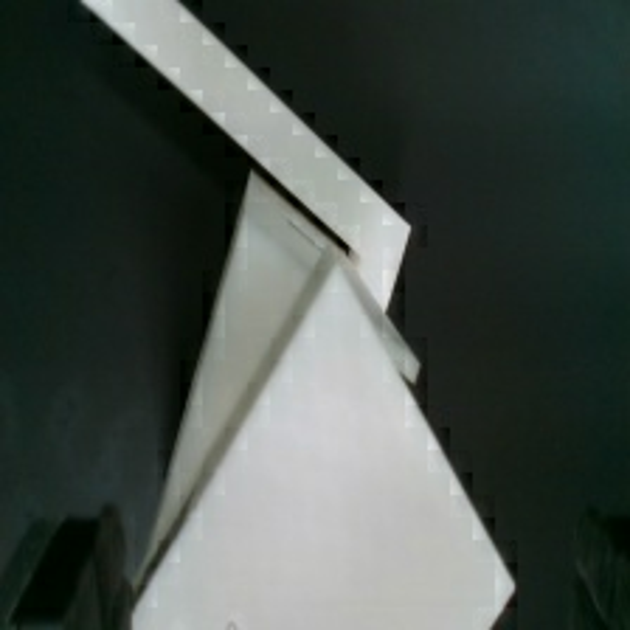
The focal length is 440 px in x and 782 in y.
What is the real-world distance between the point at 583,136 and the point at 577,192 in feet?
0.06

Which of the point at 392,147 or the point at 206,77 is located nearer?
the point at 206,77

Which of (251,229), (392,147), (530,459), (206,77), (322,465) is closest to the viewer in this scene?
(322,465)

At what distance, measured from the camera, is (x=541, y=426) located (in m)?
0.29

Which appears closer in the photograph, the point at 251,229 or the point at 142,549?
the point at 251,229

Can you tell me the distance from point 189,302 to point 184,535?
0.17 metres

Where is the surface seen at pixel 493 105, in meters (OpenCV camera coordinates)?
(0.103, -0.068, 0.264)

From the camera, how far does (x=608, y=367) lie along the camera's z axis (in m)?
0.29

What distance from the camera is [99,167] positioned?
0.24 meters

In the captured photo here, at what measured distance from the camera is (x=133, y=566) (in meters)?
0.27

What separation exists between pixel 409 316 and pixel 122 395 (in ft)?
0.56

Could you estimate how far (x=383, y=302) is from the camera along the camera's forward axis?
9.50 inches

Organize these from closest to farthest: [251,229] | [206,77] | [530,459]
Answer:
[251,229], [206,77], [530,459]

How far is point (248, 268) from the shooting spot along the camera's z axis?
0.393 ft

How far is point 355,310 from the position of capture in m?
0.09

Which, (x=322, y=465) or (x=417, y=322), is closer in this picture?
(x=322, y=465)

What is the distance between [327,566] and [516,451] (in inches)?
9.31

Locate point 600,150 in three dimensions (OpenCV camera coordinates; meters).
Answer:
(0.174, -0.055, 0.275)

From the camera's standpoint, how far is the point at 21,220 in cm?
23.9

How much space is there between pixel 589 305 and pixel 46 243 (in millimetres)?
326

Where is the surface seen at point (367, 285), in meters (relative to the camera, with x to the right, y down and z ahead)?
(0.026, -0.007, 0.239)

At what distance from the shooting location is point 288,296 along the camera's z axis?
0.12 meters

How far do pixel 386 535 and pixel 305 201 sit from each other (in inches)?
5.74
